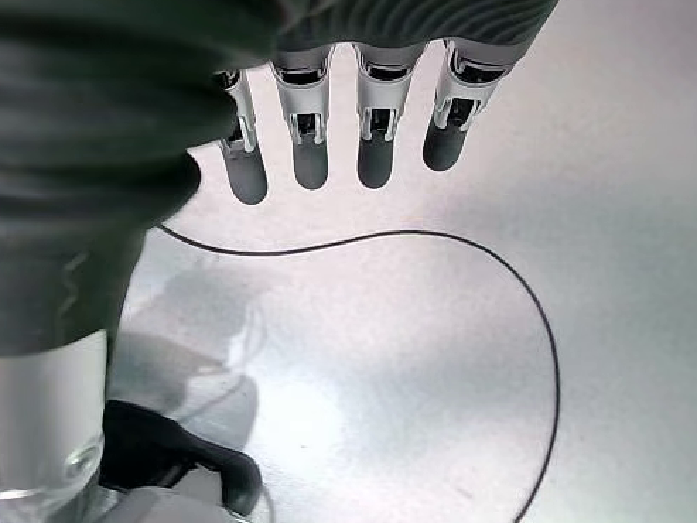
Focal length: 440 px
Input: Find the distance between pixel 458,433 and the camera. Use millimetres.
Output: The depth is 549 millimeters.
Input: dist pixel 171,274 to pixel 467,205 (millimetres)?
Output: About 391 millimeters.
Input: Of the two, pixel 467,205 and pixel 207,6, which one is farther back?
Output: Pixel 467,205 is further.
